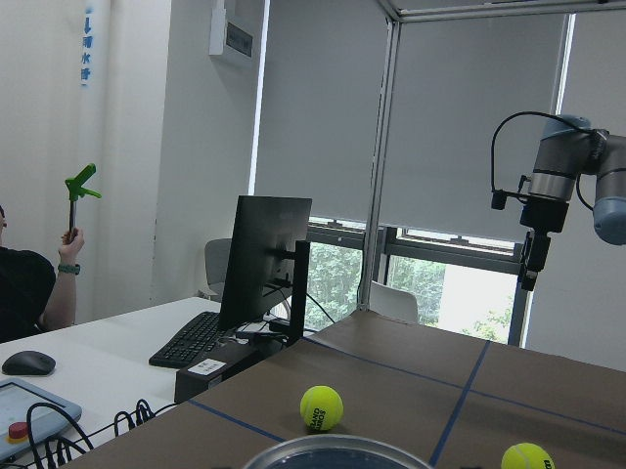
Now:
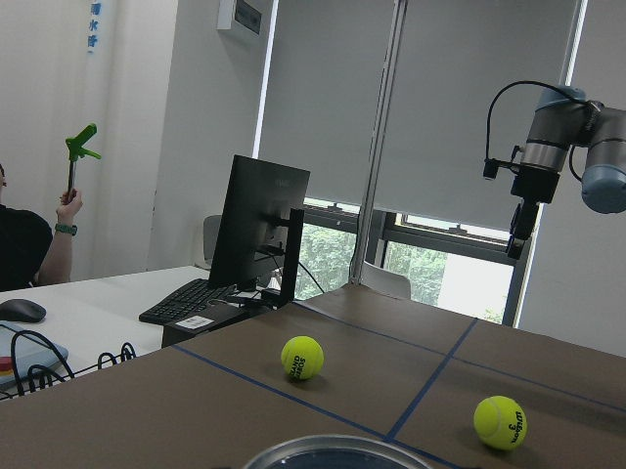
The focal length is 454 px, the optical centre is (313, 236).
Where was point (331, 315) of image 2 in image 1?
[343, 349]
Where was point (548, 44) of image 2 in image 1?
[539, 54]
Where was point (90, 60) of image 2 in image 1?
[84, 93]
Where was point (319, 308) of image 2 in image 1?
[330, 342]
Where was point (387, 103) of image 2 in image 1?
[386, 128]
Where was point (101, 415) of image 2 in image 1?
out of view
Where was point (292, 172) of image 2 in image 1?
[296, 203]
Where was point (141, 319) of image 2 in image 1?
[151, 362]
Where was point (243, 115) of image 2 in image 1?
[238, 138]
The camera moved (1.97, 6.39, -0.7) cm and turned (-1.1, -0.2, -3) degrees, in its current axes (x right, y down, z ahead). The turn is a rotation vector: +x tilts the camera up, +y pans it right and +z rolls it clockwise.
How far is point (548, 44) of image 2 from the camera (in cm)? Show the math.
Match in image 1: (539, 54)
Lens distortion: small
With the camera's turn undone = (539, 54) rotated by (1.1, 0.2, 3) degrees = (552, 56)
Parallax in y = 56 − 44 = 12 px
Pixels from centre = 56 − 236 = -180 px
Depth = (focal length × move down − pixels from centre × move ahead) ÷ parallax = (454 × 6.39 − (-180) × (-0.7)) ÷ 12 = (2901.06 − 126) ÷ 12 = 2775.06 ÷ 12 = 231.3 cm
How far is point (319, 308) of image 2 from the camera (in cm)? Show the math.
Match in image 1: (330, 342)
Lens distortion: small
With the camera's turn undone = (330, 342) rotated by (1.1, 0.2, 3) degrees = (326, 334)
Parallax in y = 334 − 308 = 26 px
Pixels from centre = 334 − 236 = 98 px
Depth = (focal length × move down − pixels from centre × move ahead) ÷ parallax = (454 × 6.39 − 98 × (-0.7)) ÷ 26 = (2901.06 − (-68.6)) ÷ 26 = 2969.66 ÷ 26 = 114.2 cm
